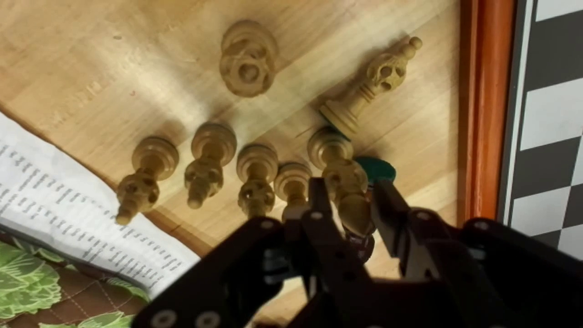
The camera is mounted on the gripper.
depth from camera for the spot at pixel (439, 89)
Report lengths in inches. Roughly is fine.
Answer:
8 in
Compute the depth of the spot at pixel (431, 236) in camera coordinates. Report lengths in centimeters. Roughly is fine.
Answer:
11 cm
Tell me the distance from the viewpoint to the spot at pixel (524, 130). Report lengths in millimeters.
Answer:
203 mm
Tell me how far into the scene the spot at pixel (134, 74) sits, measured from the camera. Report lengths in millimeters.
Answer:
189 mm
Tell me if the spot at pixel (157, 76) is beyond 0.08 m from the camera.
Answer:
yep
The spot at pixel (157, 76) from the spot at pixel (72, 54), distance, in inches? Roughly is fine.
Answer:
2 in
